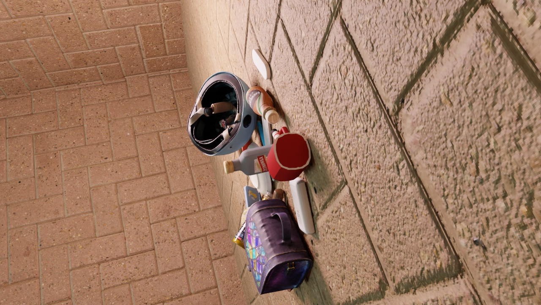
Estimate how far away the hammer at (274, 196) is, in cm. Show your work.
Edge pixels: (284, 191), (247, 266)
Physical span across the view ≈ 25.7 cm
Apparent span = √((284 - 247)² + (266 - 191)²) = 84 px
Focal length ≈ 390 px
Distance = focal length × physical span / apparent span = 390 × 25.7 / 84 = 119.3 cm
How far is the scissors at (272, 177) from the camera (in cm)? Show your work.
Edge pixels: (263, 133), (271, 180)
Physical span across the view ≈ 14.8 cm
Apparent span = √((271 - 263)² + (180 - 133)²) = 48 px
Distance = focal length × physical span / apparent span = 390 × 14.8 / 48 = 120.2 cm
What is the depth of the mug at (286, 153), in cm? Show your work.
Edge pixels: (286, 126), (286, 181)
Physical span across the view ≈ 12.2 cm
Apparent span = 181 - 126 = 55 px
Distance = focal length × physical span / apparent span = 390 × 12.2 / 55 = 86.5 cm
